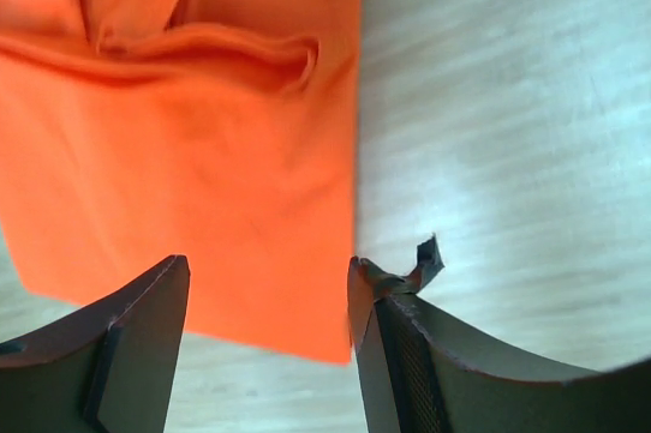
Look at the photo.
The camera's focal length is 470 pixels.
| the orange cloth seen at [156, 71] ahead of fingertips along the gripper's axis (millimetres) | 104 |
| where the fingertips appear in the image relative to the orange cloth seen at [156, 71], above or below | below |
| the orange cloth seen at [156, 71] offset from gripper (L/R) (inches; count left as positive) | 2.0 |
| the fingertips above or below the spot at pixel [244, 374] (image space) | above |
